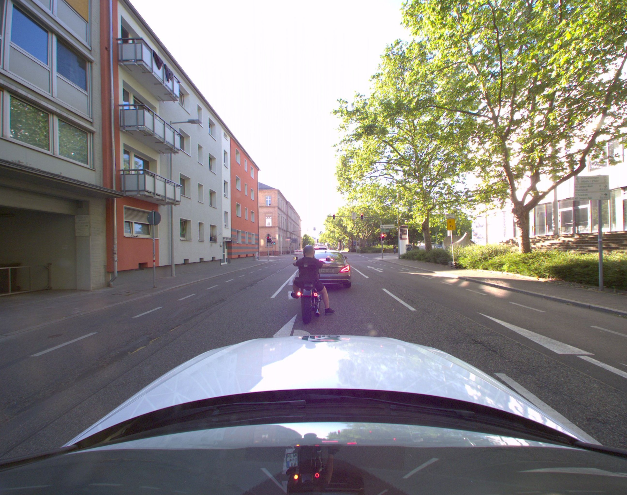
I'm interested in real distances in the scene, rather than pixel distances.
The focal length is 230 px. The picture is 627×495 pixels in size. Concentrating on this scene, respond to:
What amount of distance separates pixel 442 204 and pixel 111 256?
74.1ft

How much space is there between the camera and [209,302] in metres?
7.09

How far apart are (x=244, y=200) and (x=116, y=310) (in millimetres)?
21177

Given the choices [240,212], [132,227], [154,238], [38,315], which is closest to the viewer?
[38,315]

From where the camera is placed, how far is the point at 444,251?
16.7 metres

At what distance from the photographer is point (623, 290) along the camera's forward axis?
6.80 metres

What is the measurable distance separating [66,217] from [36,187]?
7.30 feet

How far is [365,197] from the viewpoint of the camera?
24.3 meters

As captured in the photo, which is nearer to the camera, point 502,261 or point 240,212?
point 502,261

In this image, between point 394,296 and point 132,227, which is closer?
point 394,296

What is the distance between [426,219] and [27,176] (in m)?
22.7

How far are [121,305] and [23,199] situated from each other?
460cm

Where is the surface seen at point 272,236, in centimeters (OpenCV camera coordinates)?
(-932, -201, 4864)

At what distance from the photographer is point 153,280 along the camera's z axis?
11436 millimetres

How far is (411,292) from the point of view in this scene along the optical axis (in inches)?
311

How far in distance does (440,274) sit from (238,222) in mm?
19181

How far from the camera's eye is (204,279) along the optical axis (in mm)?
12483

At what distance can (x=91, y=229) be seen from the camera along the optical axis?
351 inches

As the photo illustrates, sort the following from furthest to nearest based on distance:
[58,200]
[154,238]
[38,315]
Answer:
[154,238] > [58,200] > [38,315]

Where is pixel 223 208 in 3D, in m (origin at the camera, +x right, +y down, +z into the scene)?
(-8.32, -3.29, 20.62)

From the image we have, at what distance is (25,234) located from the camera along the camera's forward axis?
908 centimetres

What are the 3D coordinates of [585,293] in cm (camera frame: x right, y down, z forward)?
(793, 137, 694)

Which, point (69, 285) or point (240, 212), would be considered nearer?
point (69, 285)
